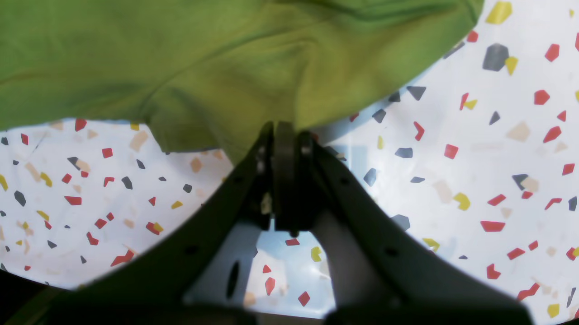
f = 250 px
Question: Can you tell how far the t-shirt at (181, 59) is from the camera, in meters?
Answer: 0.141 meters

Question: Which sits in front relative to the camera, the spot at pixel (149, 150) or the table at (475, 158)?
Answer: the table at (475, 158)

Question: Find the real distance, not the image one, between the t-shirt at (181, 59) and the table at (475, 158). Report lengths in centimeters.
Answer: 18.4 centimeters

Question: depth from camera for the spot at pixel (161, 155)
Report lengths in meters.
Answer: 0.176 meters

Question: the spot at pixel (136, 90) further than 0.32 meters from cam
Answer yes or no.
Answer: no

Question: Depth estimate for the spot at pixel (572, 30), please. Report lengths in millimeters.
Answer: 126 millimeters

